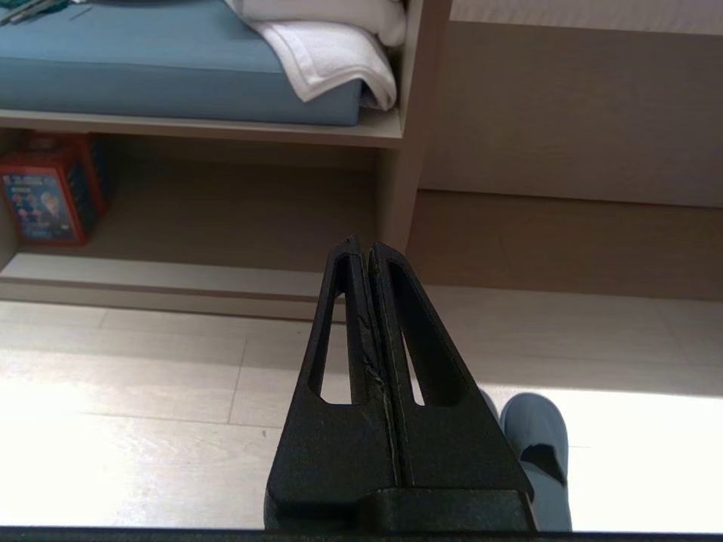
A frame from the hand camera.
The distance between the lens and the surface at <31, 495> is 70.8 cm.
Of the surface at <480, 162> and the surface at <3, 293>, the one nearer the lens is the surface at <3, 293>.
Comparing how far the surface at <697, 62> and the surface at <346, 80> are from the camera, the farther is the surface at <697, 62>.
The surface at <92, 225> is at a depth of 105.8 cm.
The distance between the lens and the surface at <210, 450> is 79.7 cm.
